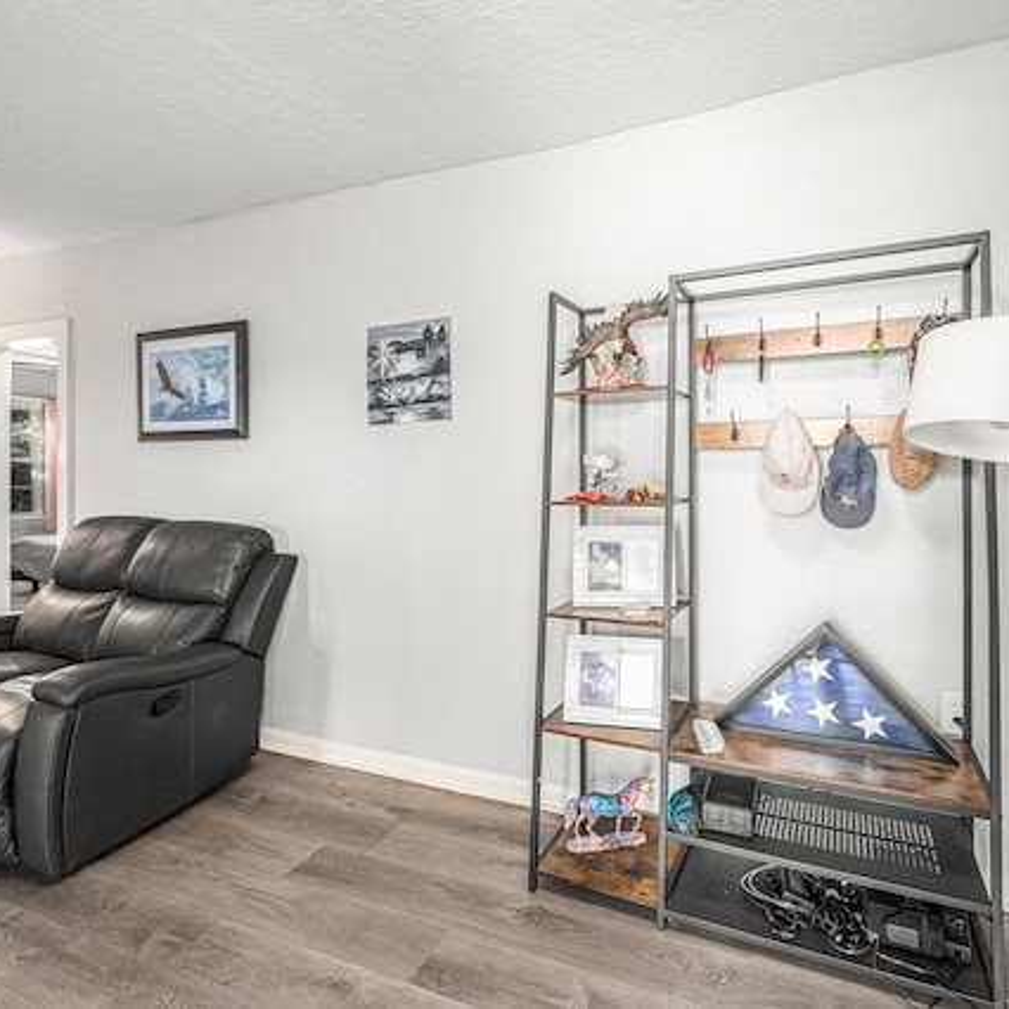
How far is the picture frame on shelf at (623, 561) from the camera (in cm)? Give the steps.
Opposite edges: (571, 566), (663, 566)
True size: about 28.5 cm
Size in pixels = 663 - 571 = 92 px
Focal length: about 620 px
Distance = focal length * true size / size in pixels = 620 * 28.5 / 92 = 192.1 cm
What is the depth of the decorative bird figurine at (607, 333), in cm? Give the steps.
Opposite edges: (661, 292), (616, 386)
True size: about 32.6 cm
Size in pixels = sqrt((661 - 616)^2 + (386 - 292)^2) = 104 px
Distance = focal length * true size / size in pixels = 620 * 32.6 / 104 = 194.3 cm
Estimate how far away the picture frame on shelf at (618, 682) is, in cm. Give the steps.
Opposite edges: (564, 682), (660, 682)
True size: about 29.0 cm
Size in pixels = 660 - 564 = 96 px
Distance = focal length * true size / size in pixels = 620 * 29.0 / 96 = 187.3 cm
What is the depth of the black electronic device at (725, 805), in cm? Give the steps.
Opposite edges: (729, 774), (729, 836)
True size: about 16.6 cm
Size in pixels = 836 - 774 = 62 px
Distance = focal length * true size / size in pixels = 620 * 16.6 / 62 = 166.0 cm
